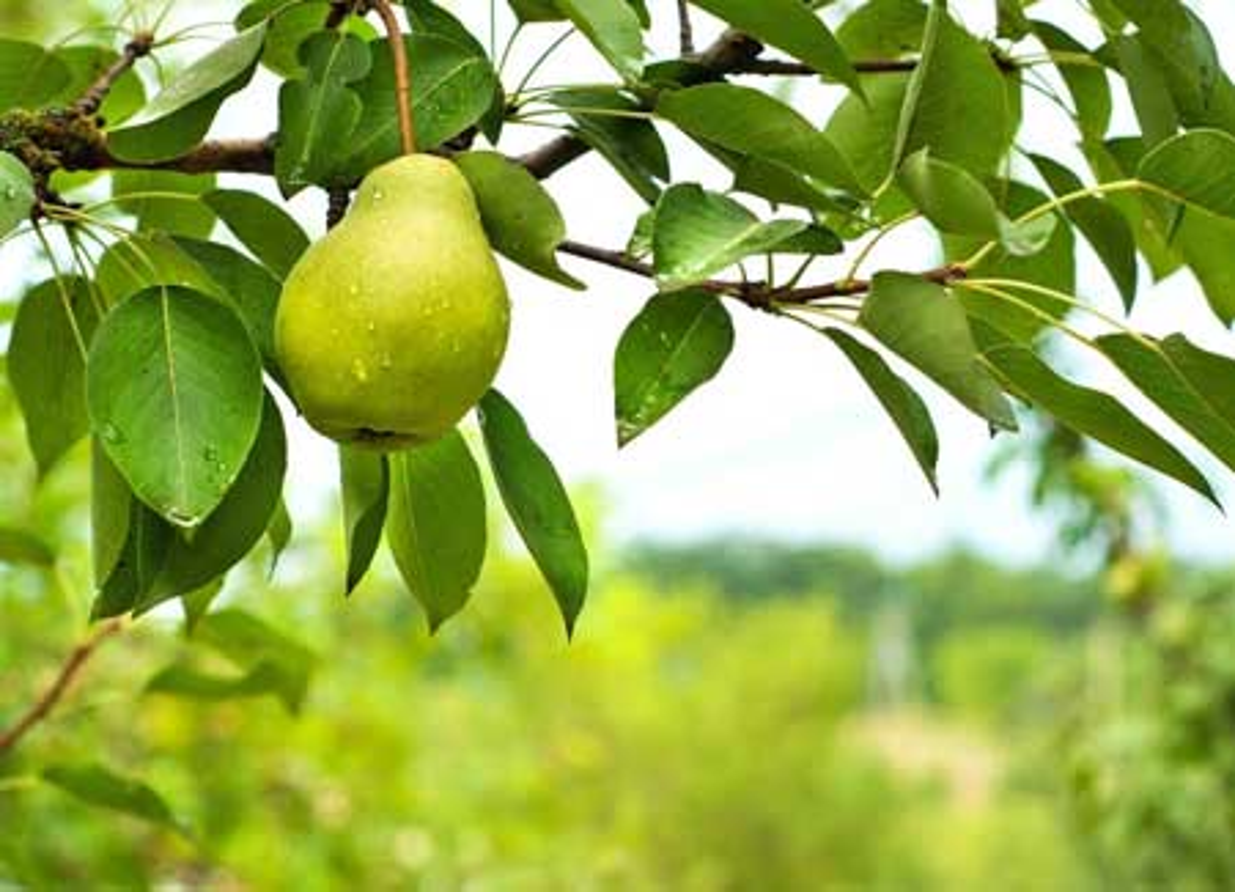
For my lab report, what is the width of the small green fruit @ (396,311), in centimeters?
6.4 cm
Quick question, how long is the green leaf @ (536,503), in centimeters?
8.0 cm
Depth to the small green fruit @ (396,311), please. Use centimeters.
88.4 cm
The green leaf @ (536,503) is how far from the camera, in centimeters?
98.6 cm
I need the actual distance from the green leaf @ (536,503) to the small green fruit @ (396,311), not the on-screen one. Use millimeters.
122 mm
